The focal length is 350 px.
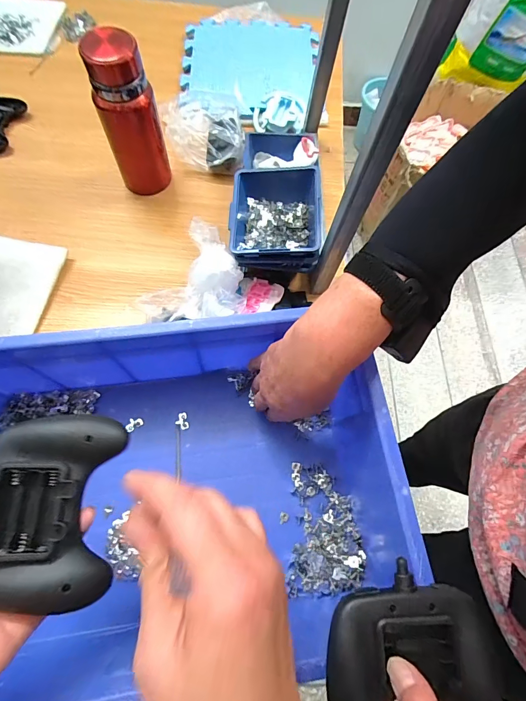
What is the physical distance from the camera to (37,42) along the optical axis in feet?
2.485

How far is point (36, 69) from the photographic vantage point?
2.328ft

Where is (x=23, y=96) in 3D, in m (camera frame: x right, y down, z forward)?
(-0.465, -0.493, 0.680)

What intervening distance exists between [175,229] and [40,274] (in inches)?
8.73

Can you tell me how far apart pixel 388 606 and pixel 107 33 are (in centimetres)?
67.1

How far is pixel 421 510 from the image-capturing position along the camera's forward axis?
1214 mm

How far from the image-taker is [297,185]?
0.527 m

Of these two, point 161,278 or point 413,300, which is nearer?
point 413,300

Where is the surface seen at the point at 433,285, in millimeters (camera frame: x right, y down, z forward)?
(135, -52, 277)

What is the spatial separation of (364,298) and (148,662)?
250mm

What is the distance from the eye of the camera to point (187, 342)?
1.241 feet

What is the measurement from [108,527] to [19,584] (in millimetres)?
212

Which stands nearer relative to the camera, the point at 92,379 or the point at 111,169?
the point at 92,379

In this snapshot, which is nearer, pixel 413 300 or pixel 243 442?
pixel 413 300

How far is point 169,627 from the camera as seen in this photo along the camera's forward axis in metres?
0.152

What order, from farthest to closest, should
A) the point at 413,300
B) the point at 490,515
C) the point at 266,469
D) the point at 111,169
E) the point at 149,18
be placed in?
the point at 149,18 → the point at 111,169 → the point at 266,469 → the point at 490,515 → the point at 413,300

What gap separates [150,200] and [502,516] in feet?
2.164

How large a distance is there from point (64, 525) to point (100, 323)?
1.156 ft

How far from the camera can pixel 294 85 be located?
728mm

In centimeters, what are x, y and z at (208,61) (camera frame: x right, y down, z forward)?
(-11.4, -60.0, 72.7)

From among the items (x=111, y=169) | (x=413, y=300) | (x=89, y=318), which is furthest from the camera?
(x=111, y=169)

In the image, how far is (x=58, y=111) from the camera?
671mm

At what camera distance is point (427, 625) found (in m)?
0.247
